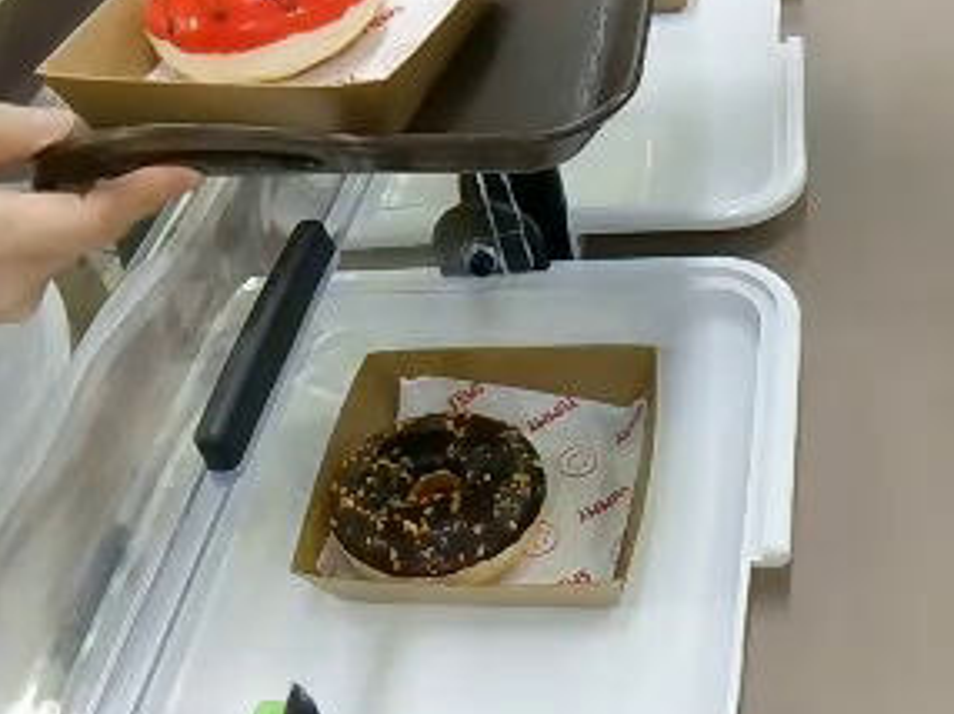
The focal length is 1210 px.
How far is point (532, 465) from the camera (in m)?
0.515
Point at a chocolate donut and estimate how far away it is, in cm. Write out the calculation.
Location: (438, 502)
Edges: (331, 498), (545, 498)
Size in the image = 545 - 331 = 214 px
Actual size: about 9.1 cm
Depth = focal length * actual size / size in the image = 1210 * 9.1 / 214 = 51.5 cm
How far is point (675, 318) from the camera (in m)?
0.581
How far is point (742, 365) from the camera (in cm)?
55.4
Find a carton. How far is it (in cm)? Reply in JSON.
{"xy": [615, 375], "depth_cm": 55.5}
